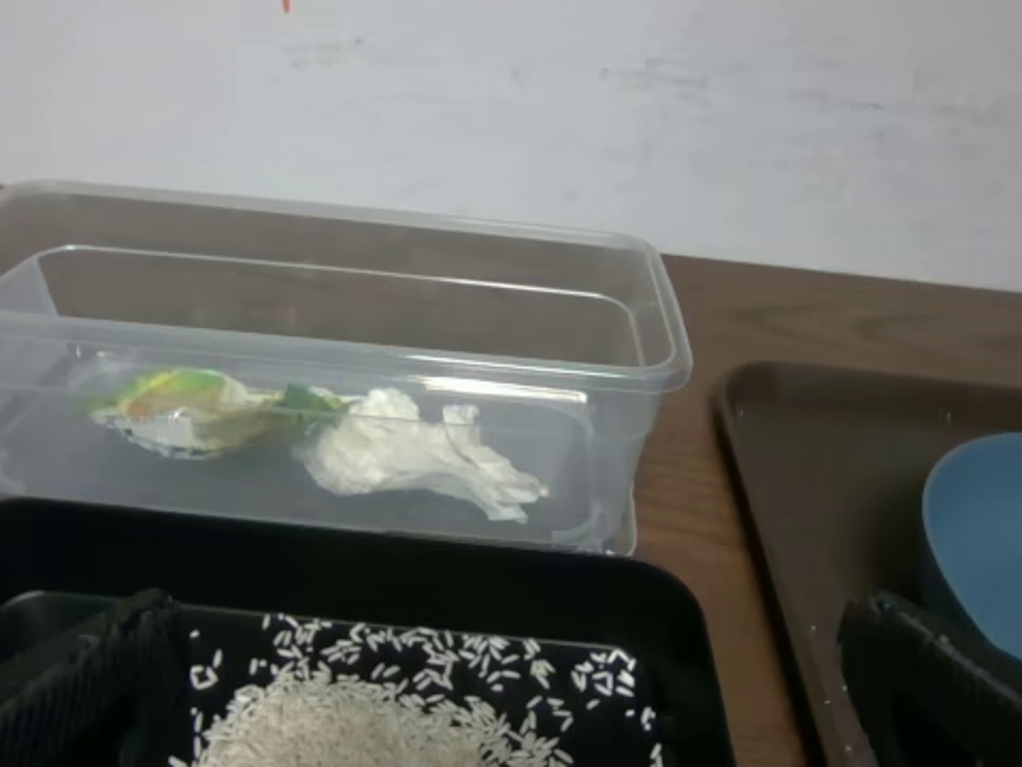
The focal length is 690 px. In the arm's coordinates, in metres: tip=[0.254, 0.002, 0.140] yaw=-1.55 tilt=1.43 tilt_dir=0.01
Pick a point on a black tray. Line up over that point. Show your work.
Black tray: pixel (24, 563)
Spot straight below the gripper: below the picture
Gap right in the picture ≈ -0.168 m
Gap up in the picture ≈ 0.113 m
Picture right, in the arm's axes = (cos(yaw), sin(yaw)) = (cos(-1.55), sin(-1.55)) = (0.021, -1.000)
Picture up, in the arm's axes = (-sin(yaw), cos(yaw)) = (1.000, 0.021)
Move = gap right × picture right + gap up × picture up = -0.168 × (0.021, -1.000) + 0.113 × (1.000, 0.021) = (0.109, 0.170) m
New position = tip + move = (0.254, 0.002) + (0.109, 0.170) = (0.363, 0.172) m
Distance to move = √(0.109² + 0.170²) = 0.202 m
Lined up already (within 0.02 m)? 0.202 ≥ 0.02, so no
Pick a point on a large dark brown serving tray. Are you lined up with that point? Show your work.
Large dark brown serving tray: pixel (842, 435)
Spot straight below the gripper: below the picture
Gap right in the picture ≈ 0.201 m
Gap up in the picture ≈ 0.247 m
Picture right, in the arm's axes = (cos(yaw), sin(yaw)) = (cos(-1.55), sin(-1.55)) = (0.021, -1.000)
Picture up, in the arm's axes = (-sin(yaw), cos(yaw)) = (1.000, 0.021)
Move = gap right × picture right + gap up × picture up = 0.201 × (0.021, -1.000) + 0.247 × (1.000, 0.021) = (0.251, -0.196) m
New position = tip + move = (0.254, 0.002) + (0.251, -0.196) = (0.505, -0.194) m
Distance to move = √(0.251² + (-0.196)²) = 0.318 m
Lined up (within 0.02 m)? 0.318 ≥ 0.02, so no
